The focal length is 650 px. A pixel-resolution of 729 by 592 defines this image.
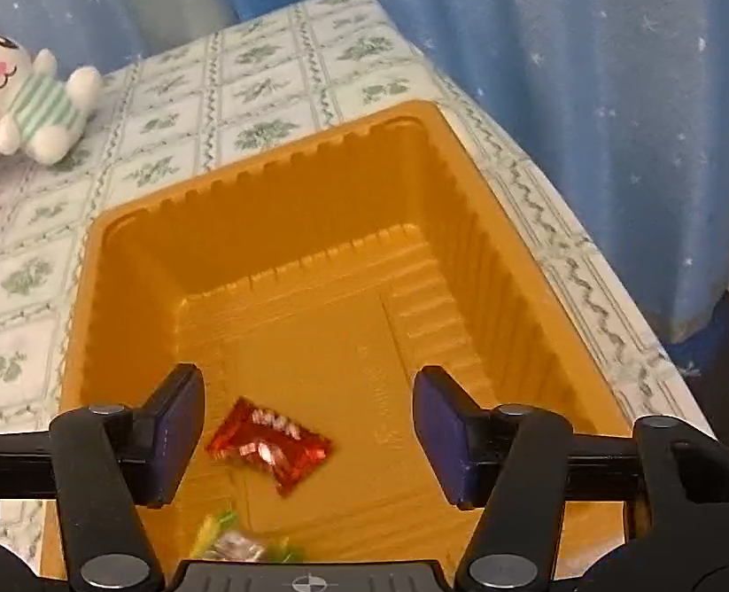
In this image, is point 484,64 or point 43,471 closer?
point 43,471

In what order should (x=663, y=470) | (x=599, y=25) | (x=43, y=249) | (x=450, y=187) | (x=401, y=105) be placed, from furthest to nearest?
(x=599, y=25)
(x=43, y=249)
(x=401, y=105)
(x=450, y=187)
(x=663, y=470)

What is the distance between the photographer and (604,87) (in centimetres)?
81.8

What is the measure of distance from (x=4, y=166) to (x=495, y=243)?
0.565 metres

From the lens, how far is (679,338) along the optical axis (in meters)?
1.102

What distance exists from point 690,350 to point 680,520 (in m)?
1.195

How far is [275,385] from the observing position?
0.333 meters

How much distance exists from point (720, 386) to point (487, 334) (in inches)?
38.17

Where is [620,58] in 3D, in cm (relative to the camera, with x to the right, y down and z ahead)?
(33.6, -29.5, 77.4)

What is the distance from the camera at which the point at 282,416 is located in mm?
300

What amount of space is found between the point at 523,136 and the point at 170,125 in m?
0.531

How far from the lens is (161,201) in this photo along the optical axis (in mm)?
365

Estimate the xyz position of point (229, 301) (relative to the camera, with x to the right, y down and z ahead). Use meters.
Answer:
(-0.078, 0.004, 0.383)

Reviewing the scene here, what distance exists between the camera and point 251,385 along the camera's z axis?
0.336 meters

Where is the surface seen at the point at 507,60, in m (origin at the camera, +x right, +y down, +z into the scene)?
(0.194, -0.305, 0.824)

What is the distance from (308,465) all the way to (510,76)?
70.0 cm

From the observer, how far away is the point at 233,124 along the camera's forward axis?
53.0 centimetres

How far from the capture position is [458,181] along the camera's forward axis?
307mm

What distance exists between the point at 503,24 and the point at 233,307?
0.598 m

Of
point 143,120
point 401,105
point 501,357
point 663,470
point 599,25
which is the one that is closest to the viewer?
point 663,470

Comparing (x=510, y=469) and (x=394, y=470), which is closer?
(x=510, y=469)

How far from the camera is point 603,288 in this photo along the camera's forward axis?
316 mm
